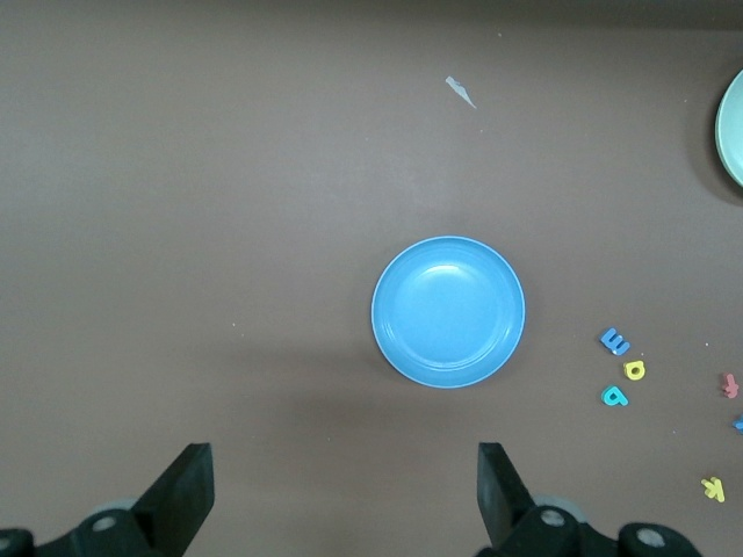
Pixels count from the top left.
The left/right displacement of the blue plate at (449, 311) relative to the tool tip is eleven centimetres right.
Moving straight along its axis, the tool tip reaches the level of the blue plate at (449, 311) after forty-three centimetres.
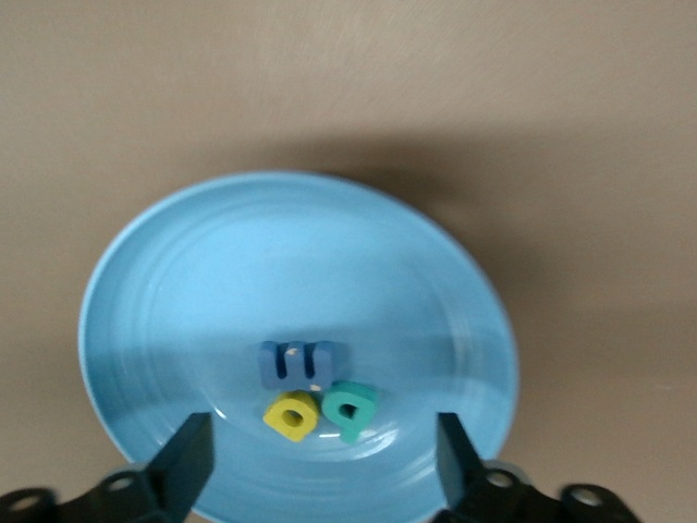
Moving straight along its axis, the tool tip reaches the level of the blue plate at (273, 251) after three centimetres.
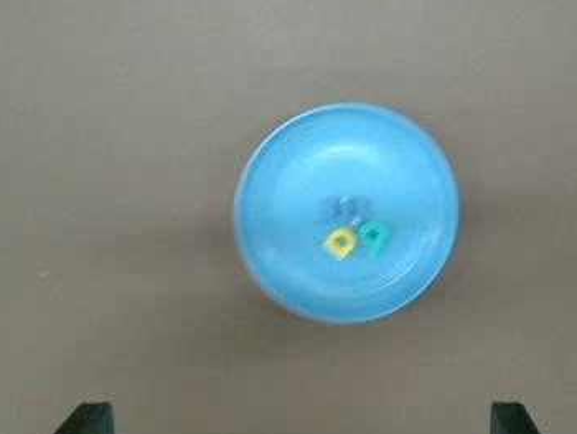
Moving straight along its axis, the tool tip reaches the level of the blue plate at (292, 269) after forty-two centimetres.
